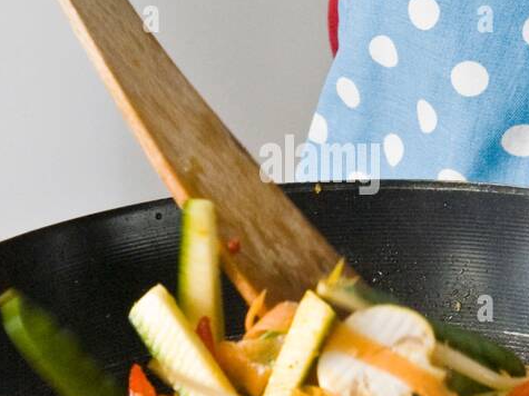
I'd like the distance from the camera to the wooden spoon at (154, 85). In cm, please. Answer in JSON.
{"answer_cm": 73.6}
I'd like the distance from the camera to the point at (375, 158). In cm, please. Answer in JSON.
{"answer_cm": 95.8}
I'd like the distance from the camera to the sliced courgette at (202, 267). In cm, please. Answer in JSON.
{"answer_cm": 73.1}
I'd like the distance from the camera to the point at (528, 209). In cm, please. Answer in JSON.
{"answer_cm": 75.6}
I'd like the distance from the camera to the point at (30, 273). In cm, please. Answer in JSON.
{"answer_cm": 74.3}
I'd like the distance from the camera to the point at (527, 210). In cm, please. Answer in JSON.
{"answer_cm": 75.6}
